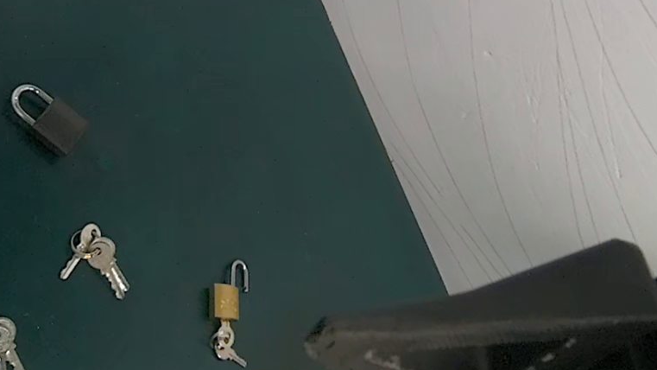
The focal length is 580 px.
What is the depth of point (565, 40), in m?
0.665
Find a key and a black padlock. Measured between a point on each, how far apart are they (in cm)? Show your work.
Key: at (104, 254), depth: about 39.6 cm
Black padlock: at (58, 128), depth: about 40.5 cm
Offset in the image plane: about 8.7 cm
Depth offset = 40.5 - 39.6 = 0.9 cm
Straight-line distance = sqrt(offset in the image plane^2 + depth offset^2) = sqrt(8.7^2 + 0.9^2) = 8.7 cm
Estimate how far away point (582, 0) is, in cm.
65.1
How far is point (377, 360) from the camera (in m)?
0.137
